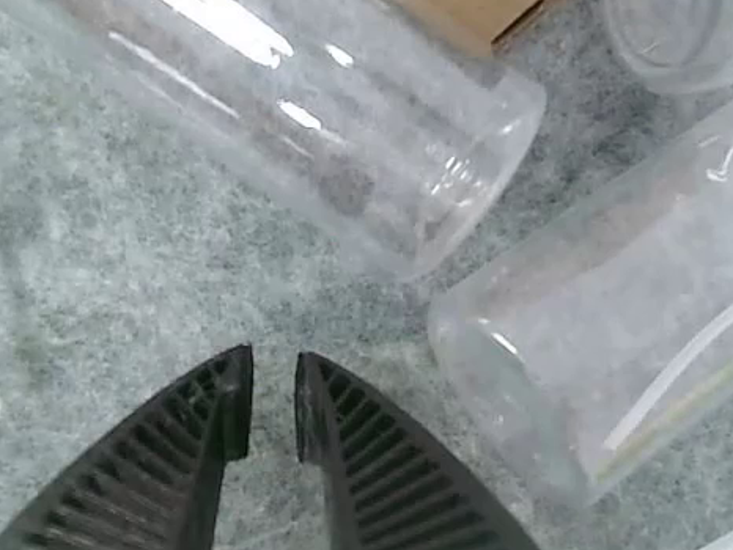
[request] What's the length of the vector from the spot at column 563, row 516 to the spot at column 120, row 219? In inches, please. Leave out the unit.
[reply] 4.2
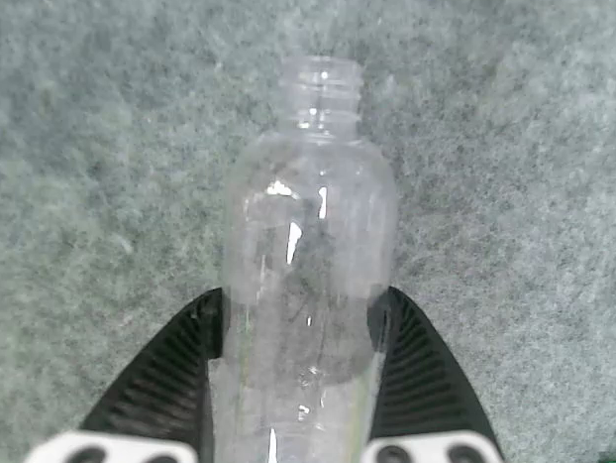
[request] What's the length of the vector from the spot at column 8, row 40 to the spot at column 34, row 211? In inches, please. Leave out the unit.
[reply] 1.8
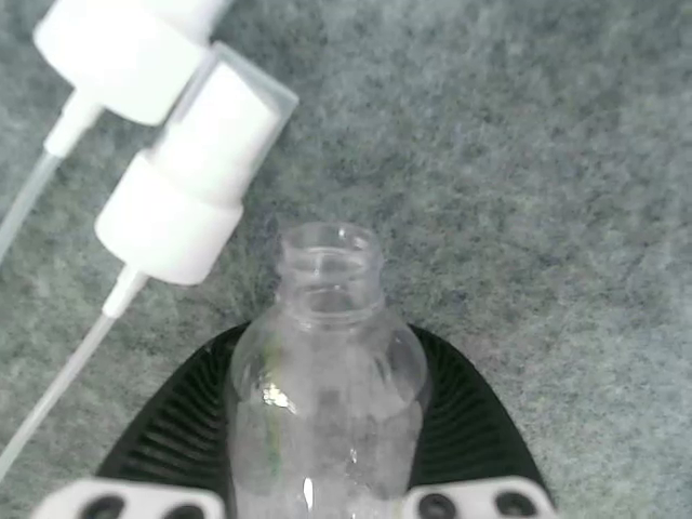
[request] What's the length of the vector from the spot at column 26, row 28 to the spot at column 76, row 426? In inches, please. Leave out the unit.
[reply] 3.8
